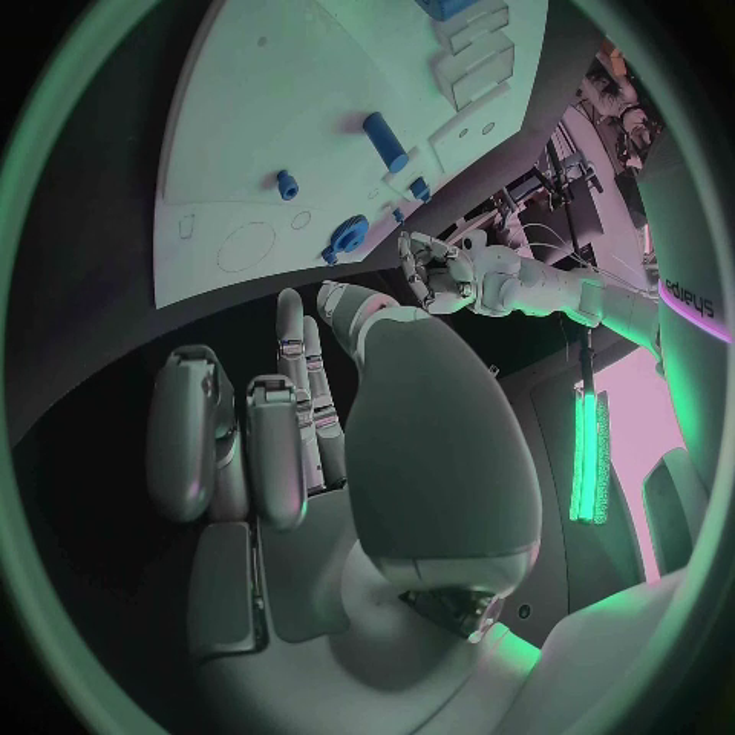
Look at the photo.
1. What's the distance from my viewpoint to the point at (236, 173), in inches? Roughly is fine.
4
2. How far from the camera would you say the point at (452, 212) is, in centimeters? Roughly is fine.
48
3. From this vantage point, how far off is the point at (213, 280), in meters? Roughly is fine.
0.18
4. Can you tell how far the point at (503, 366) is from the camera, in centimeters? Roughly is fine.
260
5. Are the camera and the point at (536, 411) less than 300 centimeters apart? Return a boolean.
True
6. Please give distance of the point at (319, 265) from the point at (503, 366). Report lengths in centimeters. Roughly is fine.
312
